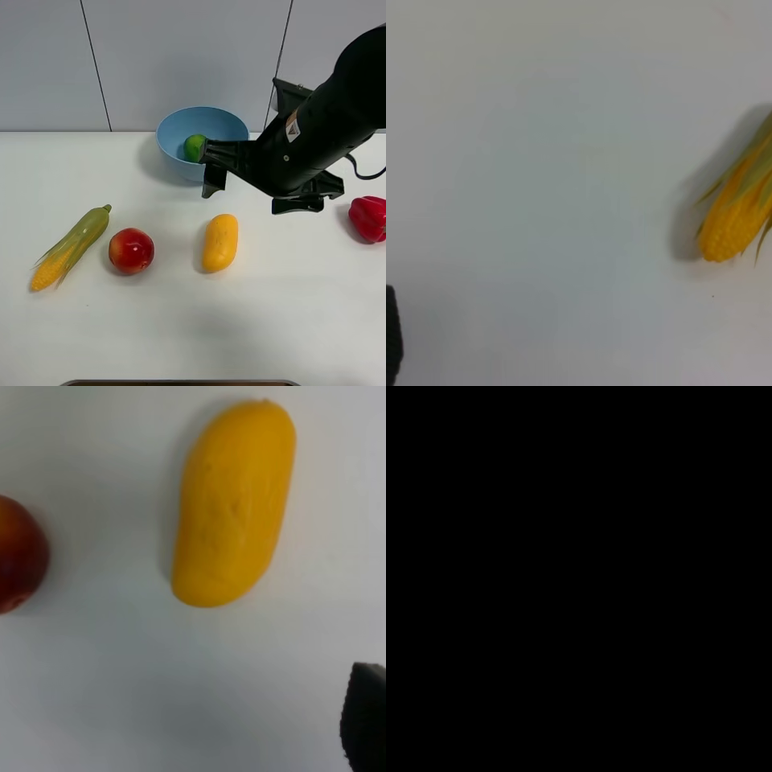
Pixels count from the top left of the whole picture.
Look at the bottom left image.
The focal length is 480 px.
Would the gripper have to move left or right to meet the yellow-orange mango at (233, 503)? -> right
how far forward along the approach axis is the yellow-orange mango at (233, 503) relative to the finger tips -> 153 mm
